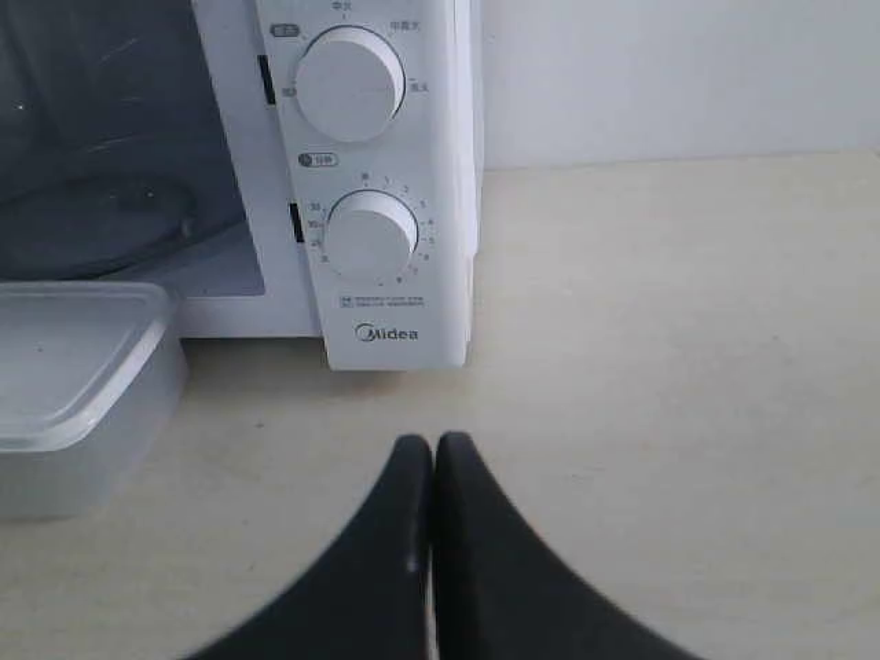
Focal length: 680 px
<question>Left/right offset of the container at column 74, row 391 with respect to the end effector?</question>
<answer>It comes to 0.177 m to the left.</answer>
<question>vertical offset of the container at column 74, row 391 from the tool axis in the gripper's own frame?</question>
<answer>Go 0.089 m down.</answer>
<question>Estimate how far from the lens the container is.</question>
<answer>0.338 m from the camera.</answer>
